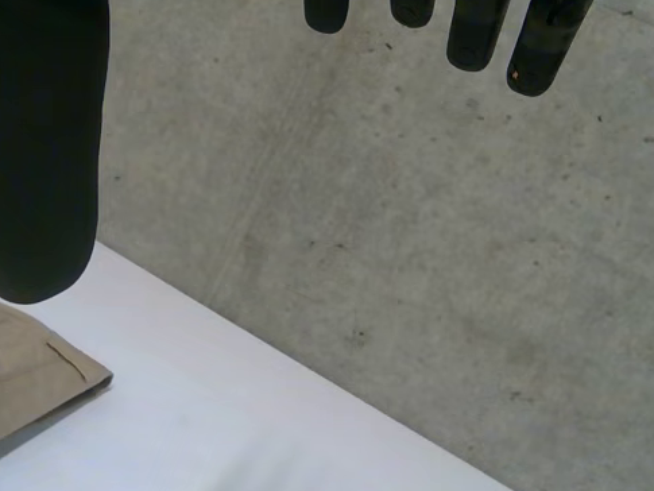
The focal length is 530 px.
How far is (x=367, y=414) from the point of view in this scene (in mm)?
681

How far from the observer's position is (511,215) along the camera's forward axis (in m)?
0.65

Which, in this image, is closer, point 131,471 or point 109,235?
point 131,471

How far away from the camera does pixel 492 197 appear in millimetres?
655

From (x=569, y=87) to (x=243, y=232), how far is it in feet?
1.48

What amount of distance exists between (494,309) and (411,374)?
0.439 feet

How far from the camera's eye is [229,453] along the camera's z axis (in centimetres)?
49.5

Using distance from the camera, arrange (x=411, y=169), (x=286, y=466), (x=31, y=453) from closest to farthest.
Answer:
1. (x=31, y=453)
2. (x=286, y=466)
3. (x=411, y=169)

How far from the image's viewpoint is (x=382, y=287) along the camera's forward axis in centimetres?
69.8

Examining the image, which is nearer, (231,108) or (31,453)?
(31,453)

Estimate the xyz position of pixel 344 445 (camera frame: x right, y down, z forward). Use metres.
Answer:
(0.019, 0.217, 0.590)

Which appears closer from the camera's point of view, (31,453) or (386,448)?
(31,453)

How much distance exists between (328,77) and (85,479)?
1.720 ft

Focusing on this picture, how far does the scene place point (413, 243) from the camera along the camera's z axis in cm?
68.3

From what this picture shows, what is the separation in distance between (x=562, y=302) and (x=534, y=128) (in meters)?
0.21

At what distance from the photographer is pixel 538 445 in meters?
0.67

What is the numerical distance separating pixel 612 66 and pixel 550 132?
9.9cm

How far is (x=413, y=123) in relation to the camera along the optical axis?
66.9cm

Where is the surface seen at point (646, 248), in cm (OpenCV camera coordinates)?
(36.6, 0.3, 62.1)

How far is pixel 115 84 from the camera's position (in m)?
0.76

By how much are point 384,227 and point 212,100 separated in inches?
11.74

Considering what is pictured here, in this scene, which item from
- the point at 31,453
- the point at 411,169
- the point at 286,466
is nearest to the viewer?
the point at 31,453

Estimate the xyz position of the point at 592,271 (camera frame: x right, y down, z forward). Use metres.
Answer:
(0.312, 0.030, 0.637)
